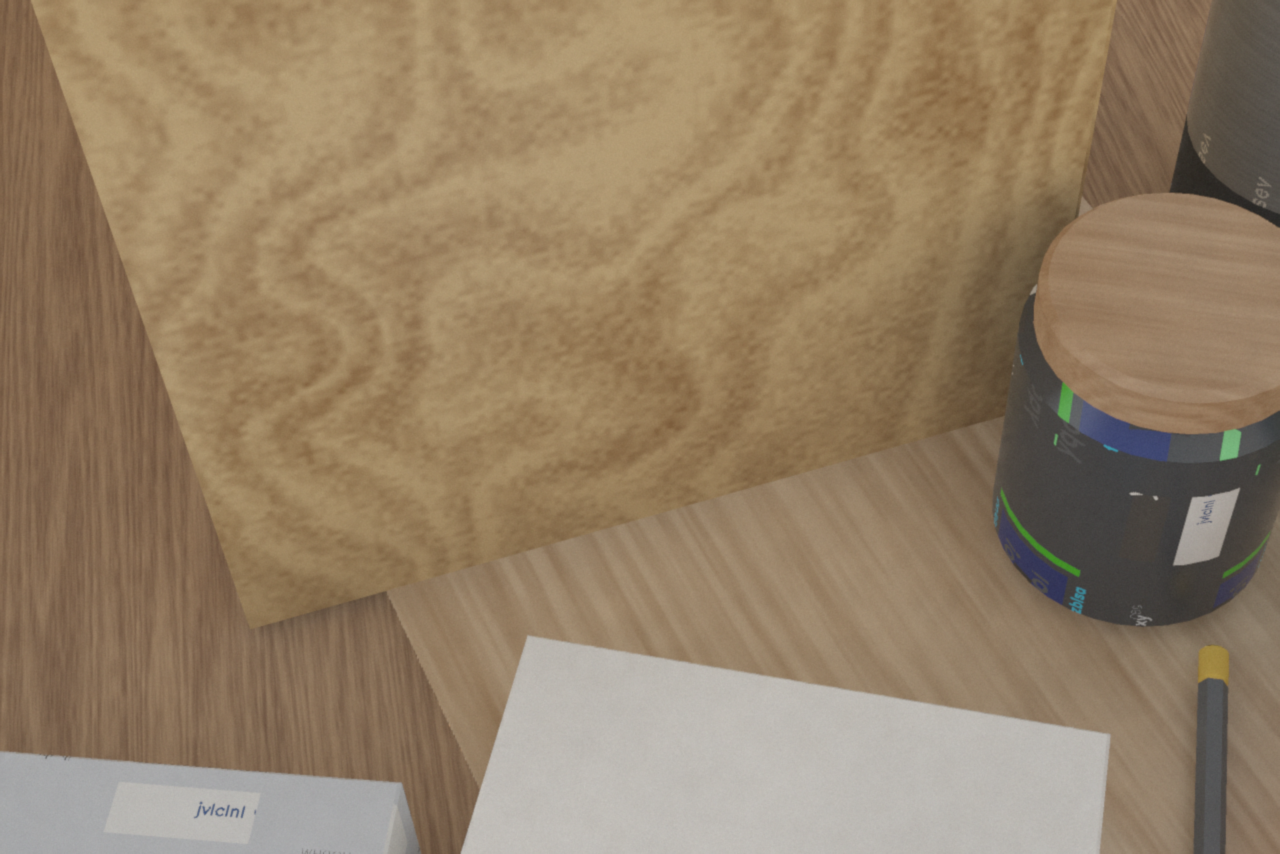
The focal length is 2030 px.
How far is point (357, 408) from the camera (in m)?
0.483
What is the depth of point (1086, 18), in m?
0.461
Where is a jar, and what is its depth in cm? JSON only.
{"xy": [1145, 411], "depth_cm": 45.8}
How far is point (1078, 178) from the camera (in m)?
0.502
